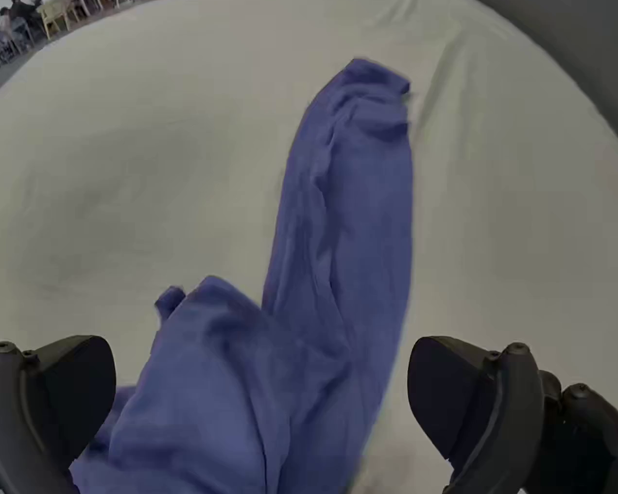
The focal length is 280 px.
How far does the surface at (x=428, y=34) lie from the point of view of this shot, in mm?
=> about 432 millimetres
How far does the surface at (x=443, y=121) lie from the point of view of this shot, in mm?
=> about 303 millimetres
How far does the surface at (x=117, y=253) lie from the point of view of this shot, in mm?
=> about 223 millimetres
